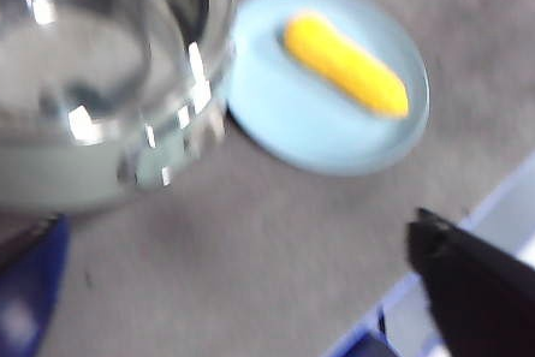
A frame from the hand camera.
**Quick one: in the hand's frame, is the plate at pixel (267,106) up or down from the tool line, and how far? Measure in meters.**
down: 0.086m

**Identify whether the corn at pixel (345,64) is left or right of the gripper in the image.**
right

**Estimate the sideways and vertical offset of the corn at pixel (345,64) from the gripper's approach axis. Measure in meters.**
right: 0.093m, down: 0.052m

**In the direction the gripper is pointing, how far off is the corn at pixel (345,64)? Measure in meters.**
roughly 0.353m

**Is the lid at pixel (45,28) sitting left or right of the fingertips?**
left

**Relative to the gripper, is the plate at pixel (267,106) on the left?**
no

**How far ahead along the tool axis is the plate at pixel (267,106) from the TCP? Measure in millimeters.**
roughly 338mm

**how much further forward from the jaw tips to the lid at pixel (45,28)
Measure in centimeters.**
roughly 32.9cm

